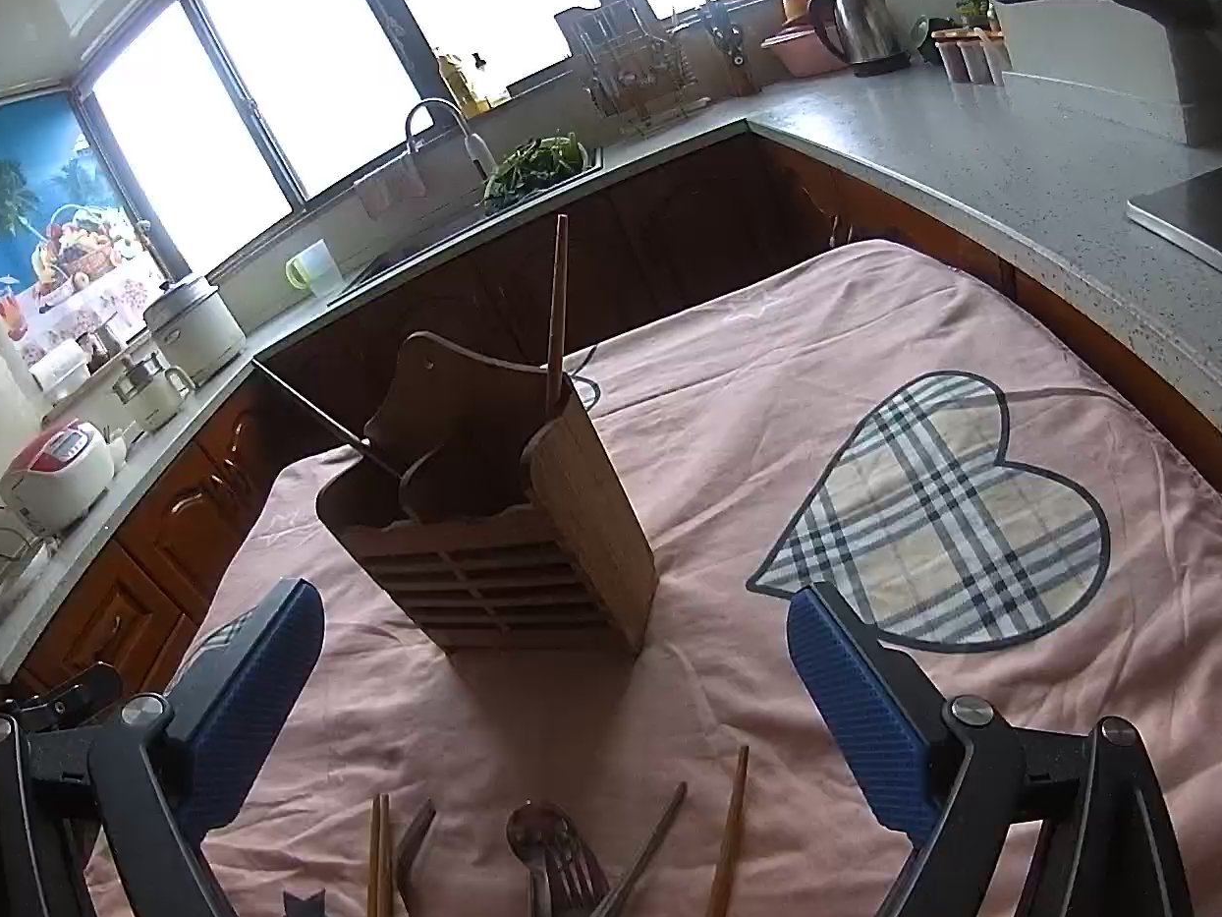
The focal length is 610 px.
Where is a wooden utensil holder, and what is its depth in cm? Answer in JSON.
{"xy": [508, 536], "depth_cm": 27.7}
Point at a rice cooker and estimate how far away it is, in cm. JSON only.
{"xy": [60, 474], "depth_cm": 102.1}
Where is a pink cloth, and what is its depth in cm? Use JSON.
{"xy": [721, 416], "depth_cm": 44.6}
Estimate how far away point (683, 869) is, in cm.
19.5
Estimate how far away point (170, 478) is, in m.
1.185
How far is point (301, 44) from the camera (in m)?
1.775
